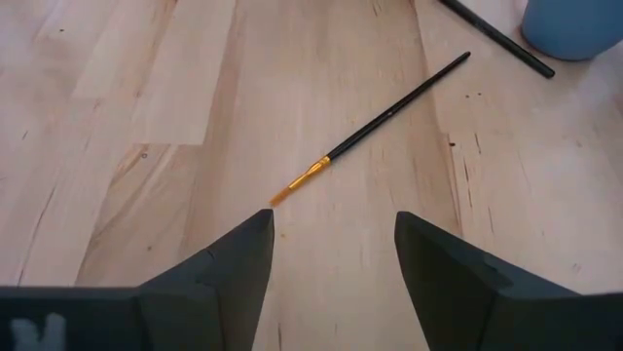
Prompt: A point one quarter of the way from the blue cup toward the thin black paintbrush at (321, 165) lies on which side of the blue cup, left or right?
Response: left

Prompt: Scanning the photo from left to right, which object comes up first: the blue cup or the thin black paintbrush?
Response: the thin black paintbrush

